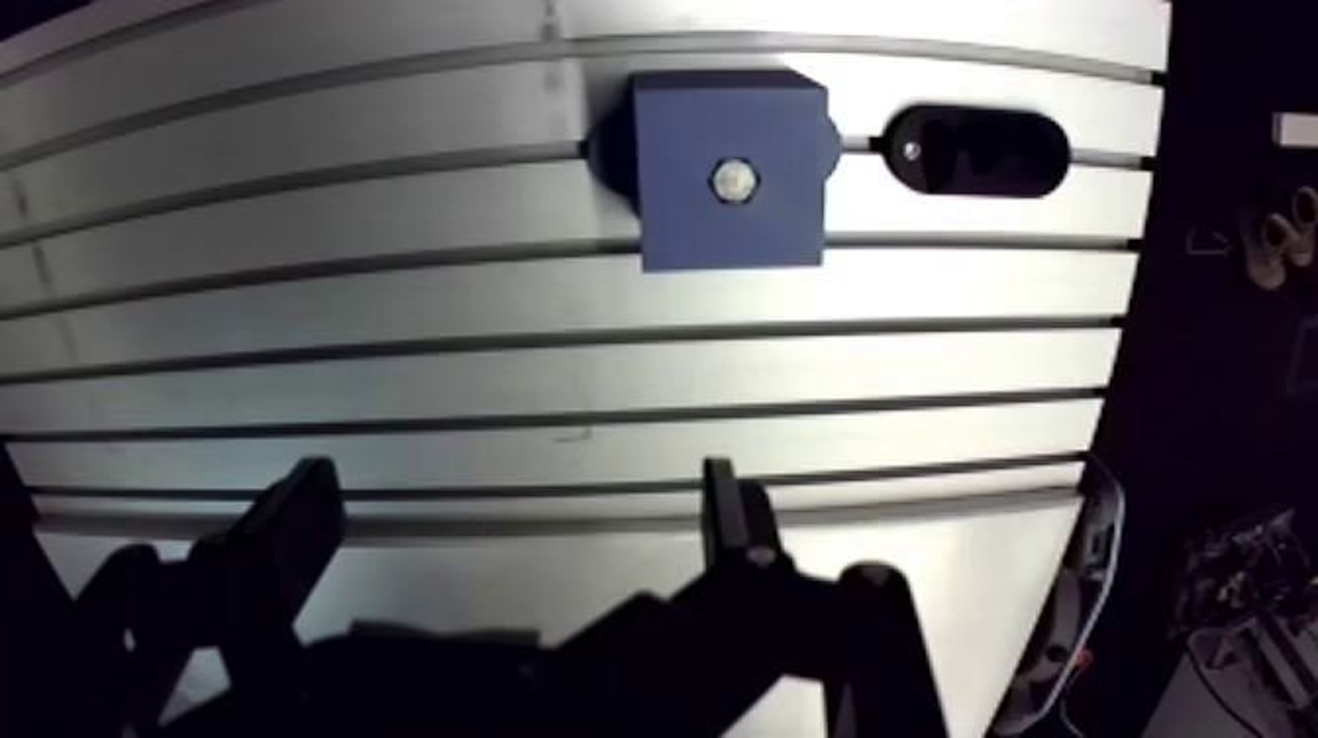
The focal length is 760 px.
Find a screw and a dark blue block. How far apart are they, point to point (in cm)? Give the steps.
Screw: at (734, 181), depth ≈ 28.2 cm
Dark blue block: at (716, 116), depth ≈ 27.0 cm
Offset in the image plane ≈ 2.4 cm
Depth offset = 28.2 - 27.0 = 1.2 cm
Total distance = √(offset in the image plane² + depth offset²) = √(2.4² + 1.2²) = 2.7 cm
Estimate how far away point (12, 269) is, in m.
0.354
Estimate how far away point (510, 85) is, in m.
0.326
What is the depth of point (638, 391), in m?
0.411
